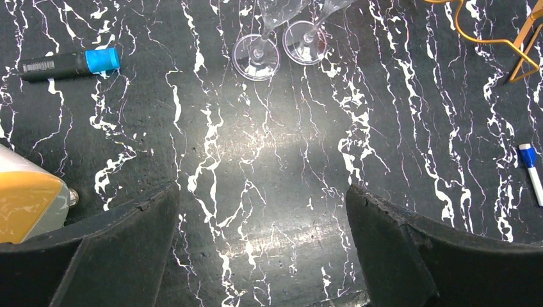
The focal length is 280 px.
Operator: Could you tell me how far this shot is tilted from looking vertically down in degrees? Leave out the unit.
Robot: 14
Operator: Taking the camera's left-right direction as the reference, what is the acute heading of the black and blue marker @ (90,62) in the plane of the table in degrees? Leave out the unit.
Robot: 13
